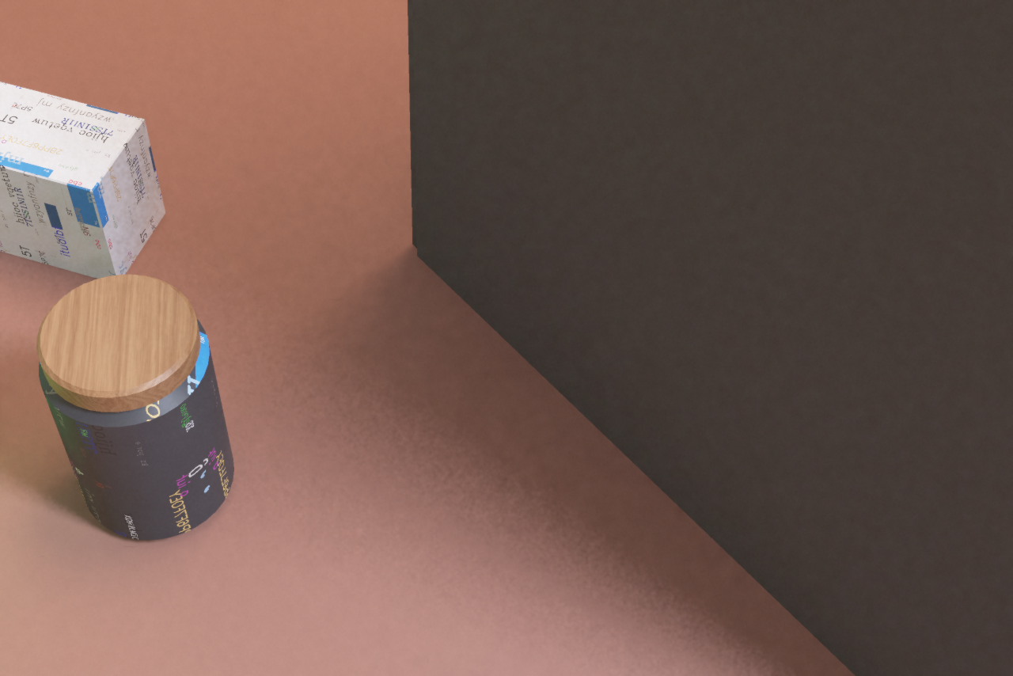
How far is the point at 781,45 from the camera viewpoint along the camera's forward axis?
1.599 feet

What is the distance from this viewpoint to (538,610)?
68.1cm

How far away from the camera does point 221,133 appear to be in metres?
0.880

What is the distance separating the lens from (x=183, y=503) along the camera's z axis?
2.211 feet

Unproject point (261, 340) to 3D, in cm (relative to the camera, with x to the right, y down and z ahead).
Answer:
(-13.9, 0.2, 77.8)

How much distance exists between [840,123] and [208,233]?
454 millimetres

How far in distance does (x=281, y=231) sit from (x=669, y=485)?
28.5 centimetres

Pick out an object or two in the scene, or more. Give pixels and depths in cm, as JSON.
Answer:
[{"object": "jar", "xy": [137, 405], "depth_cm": 60.8}]

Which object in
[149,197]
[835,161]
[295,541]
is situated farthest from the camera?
[149,197]

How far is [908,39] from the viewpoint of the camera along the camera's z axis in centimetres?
44.0

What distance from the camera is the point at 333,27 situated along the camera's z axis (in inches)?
37.38

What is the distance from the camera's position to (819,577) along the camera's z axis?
2.121 ft

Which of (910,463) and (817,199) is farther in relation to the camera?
(910,463)

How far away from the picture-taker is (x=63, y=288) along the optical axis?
2.611 ft

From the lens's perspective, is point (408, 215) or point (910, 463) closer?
point (910, 463)

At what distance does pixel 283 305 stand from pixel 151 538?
16.6 cm

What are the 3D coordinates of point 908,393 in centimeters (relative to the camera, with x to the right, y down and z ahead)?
(15.4, 2.1, 52.8)

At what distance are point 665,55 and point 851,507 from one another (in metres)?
0.211
